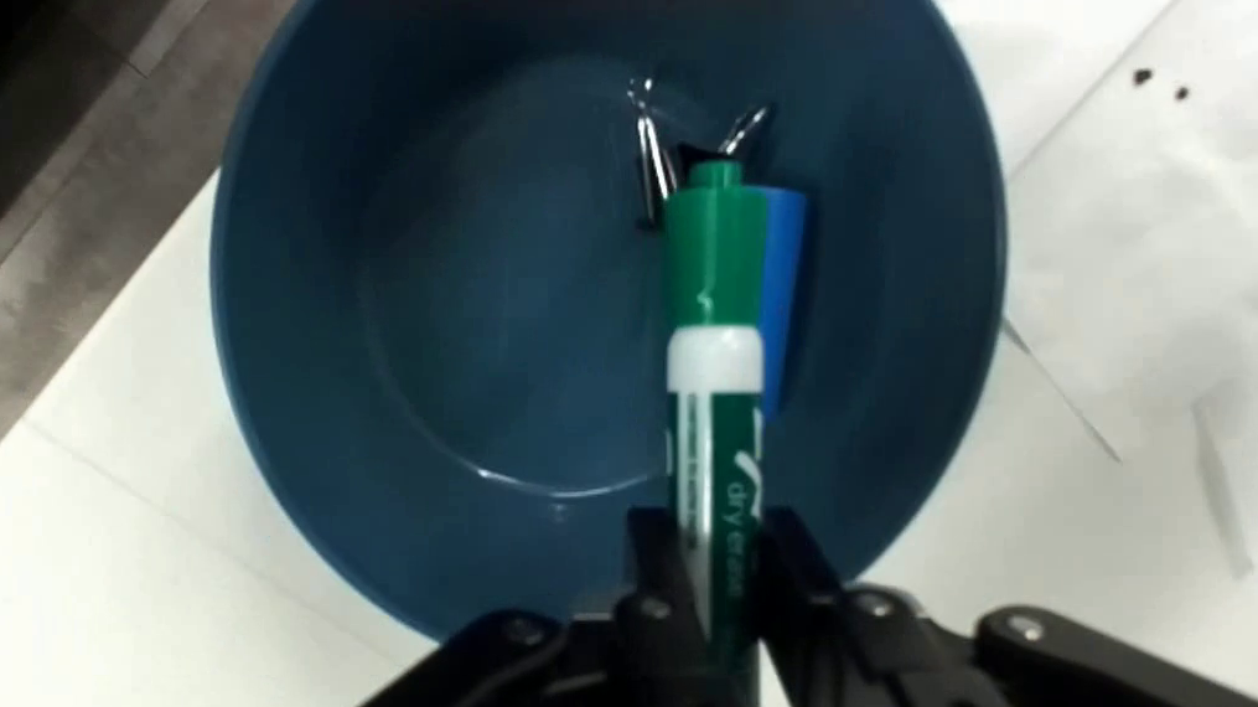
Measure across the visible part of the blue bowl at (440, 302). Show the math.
Actual size ~ 17.1 cm
Opposite edges: (216, 318), (998, 318)
Size in pixels = 998 - 216 = 782 px
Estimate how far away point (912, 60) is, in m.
0.199
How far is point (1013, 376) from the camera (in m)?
0.295
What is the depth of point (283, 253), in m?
0.206
